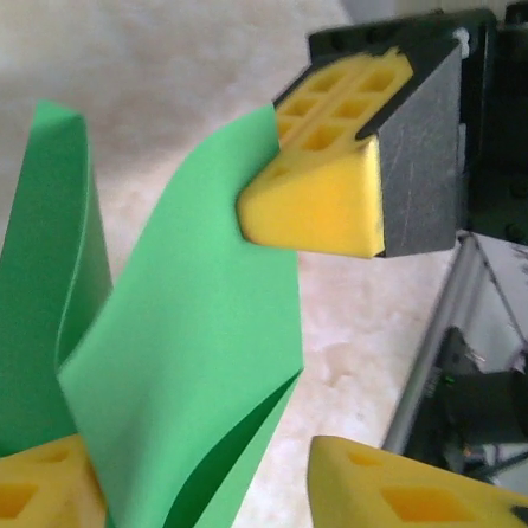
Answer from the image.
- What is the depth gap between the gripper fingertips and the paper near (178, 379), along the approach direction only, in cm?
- To be level with the paper near (178, 379), the gripper must still advance 2.3 cm.
